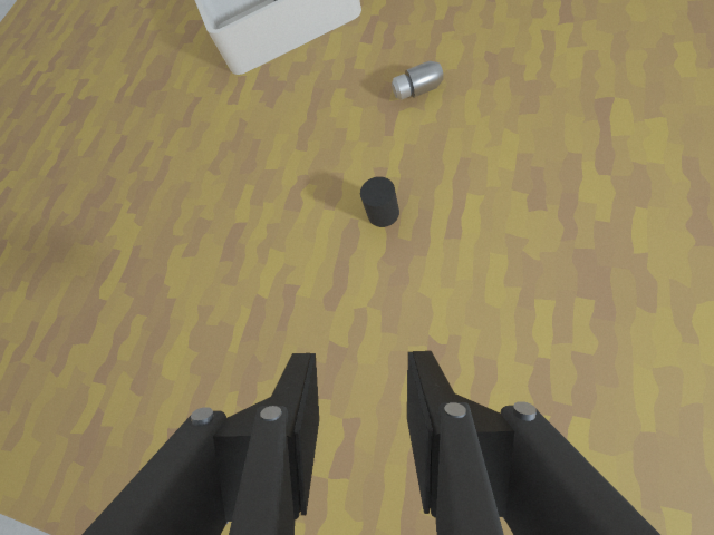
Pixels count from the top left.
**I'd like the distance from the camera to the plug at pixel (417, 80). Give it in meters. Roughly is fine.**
0.32 meters

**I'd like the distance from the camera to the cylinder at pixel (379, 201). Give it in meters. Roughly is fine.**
0.27 meters

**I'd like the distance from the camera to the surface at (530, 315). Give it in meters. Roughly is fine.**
0.25 meters

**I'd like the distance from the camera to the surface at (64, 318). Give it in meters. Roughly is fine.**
0.33 meters

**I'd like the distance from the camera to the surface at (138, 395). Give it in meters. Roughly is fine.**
0.29 meters

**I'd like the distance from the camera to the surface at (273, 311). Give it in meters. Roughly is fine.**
0.29 meters

